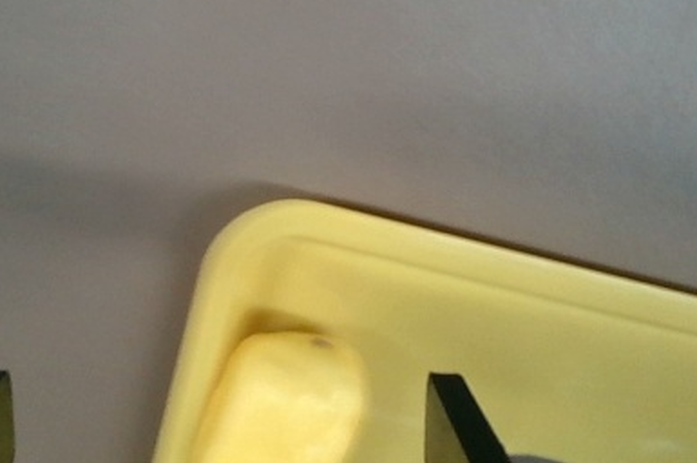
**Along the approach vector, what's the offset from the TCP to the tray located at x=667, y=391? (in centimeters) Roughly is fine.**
14 centimeters

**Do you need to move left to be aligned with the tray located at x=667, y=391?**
no

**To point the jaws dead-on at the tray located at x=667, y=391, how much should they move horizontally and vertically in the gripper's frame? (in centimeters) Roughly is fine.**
right: 19 centimeters, down: 6 centimeters

